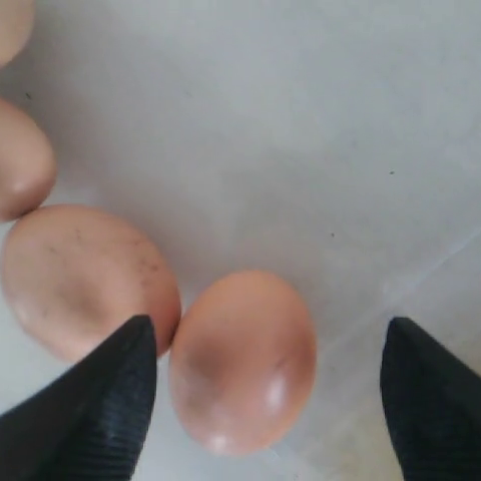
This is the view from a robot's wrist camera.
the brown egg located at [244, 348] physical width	40 mm
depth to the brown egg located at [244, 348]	128 mm
